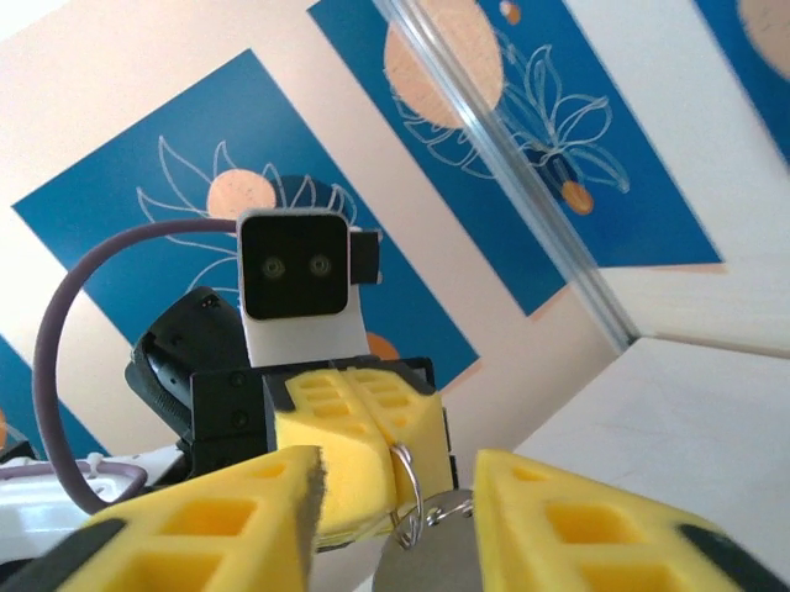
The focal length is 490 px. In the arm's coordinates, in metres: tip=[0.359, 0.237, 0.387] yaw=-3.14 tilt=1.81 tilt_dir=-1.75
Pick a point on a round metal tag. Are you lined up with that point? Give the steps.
Round metal tag: pixel (432, 566)
Going straight down, the gripper lands: below the image
Error right in the image ≈ -0.013 m
Error up in the image ≈ 0.013 m
Image right, in the arm's axes = (cos(yaw), sin(yaw)) = (cos(-3.14), sin(-3.14)) = (-1.000, -0.002)
Image up, in the arm's axes = (-sin(yaw), cos(yaw)) = (0.002, -1.000)
Move = error right * image right + error up * image up = -0.013 * (-1.000, -0.002) + 0.013 * (0.002, -1.000) = (0.013, -0.013) m
Target = tip + move = (0.359, 0.237) + (0.013, -0.013) = (0.372, 0.224) m
Length of the move = sqrt(0.013^2 + (-0.013)^2) = 0.018 m
Lined up (within 0.02 m)? 0.018 < 0.02, so yes
